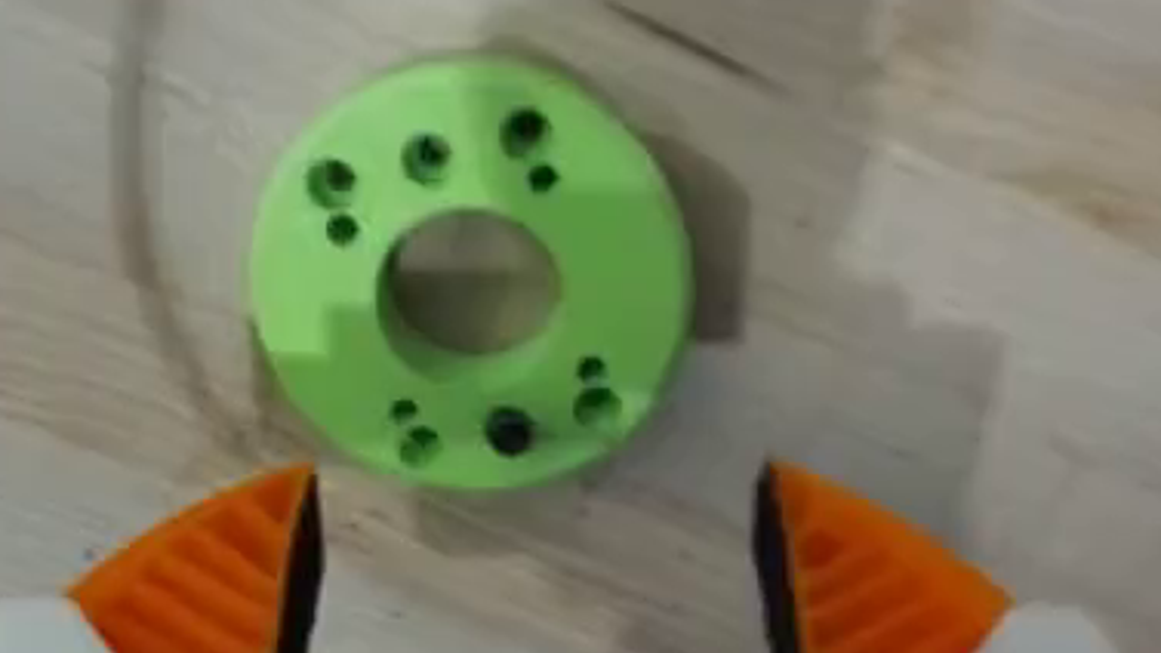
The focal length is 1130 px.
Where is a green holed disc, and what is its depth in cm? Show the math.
Position in the image: (460, 137)
Edges: (250, 274), (688, 274)
Apparent span = 688 - 250 = 438 px
Real span ≈ 8.6 cm
Distance = focal length × real span / apparent span = 1130 × 8.6 / 438 = 22.2 cm
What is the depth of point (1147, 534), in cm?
26.6
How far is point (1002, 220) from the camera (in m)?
0.233
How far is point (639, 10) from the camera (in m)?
0.217
